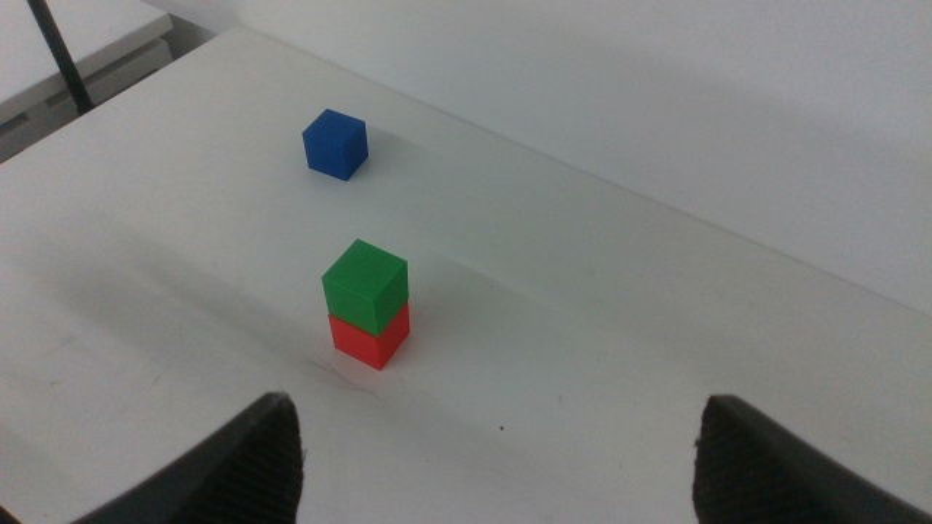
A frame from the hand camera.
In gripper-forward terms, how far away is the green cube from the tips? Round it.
approximately 0.38 meters
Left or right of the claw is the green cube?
left
